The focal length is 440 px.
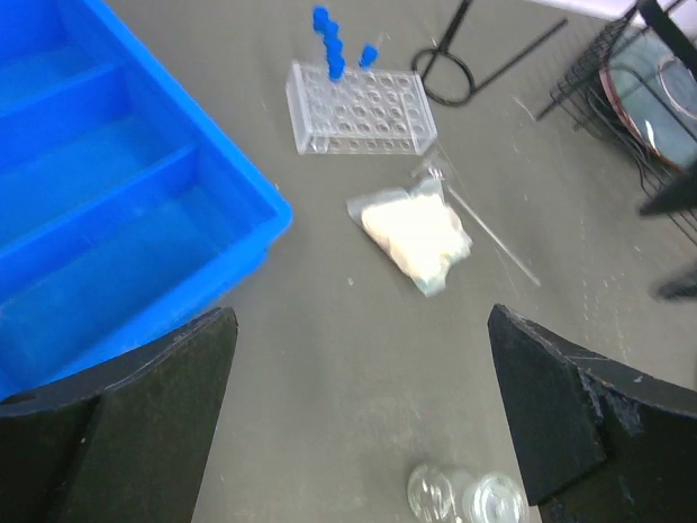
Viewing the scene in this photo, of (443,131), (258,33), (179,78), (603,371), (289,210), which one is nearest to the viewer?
(603,371)

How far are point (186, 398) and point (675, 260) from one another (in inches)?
24.08

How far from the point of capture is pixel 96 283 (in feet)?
1.027

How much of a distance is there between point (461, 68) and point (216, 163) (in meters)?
0.357

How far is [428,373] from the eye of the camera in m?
0.374

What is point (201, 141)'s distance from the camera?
0.302 m

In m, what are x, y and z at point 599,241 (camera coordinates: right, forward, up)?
(0.290, 0.497, 0.023)

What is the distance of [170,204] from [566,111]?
49.8cm

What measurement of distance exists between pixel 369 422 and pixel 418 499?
0.066 metres

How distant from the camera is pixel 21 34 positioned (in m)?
0.336

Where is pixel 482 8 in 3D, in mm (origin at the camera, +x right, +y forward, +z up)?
(181, 583, 342)

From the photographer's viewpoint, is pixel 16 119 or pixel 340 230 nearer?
pixel 16 119

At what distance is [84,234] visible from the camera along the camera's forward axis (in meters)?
0.298

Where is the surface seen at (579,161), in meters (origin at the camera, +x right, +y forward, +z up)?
(0.287, 0.536, 0.124)

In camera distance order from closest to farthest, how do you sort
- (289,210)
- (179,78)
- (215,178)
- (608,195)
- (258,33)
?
(289,210)
(215,178)
(179,78)
(258,33)
(608,195)

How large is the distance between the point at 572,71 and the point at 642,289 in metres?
0.307

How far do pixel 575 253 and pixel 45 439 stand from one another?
0.510 metres

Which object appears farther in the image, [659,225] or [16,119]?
[659,225]

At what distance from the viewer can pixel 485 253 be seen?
1.438 feet

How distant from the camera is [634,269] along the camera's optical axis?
500 millimetres

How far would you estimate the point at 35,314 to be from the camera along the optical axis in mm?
294

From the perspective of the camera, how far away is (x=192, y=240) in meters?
0.346

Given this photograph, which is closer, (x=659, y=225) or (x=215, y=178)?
(x=215, y=178)
